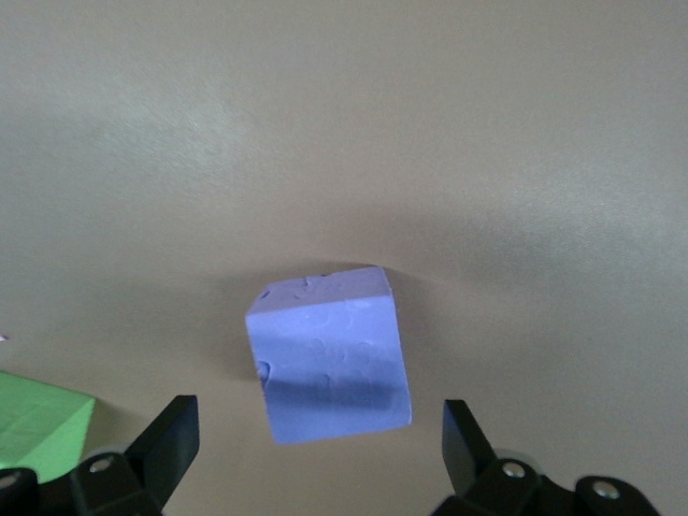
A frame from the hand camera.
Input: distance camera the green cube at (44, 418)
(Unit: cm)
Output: approx. 20.6 cm
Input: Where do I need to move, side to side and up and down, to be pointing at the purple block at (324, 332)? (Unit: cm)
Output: 0.1 cm right, 3.4 cm up
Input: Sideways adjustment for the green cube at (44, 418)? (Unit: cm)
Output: 14.1 cm left
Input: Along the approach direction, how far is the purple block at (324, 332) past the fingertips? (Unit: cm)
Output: approx. 0.6 cm
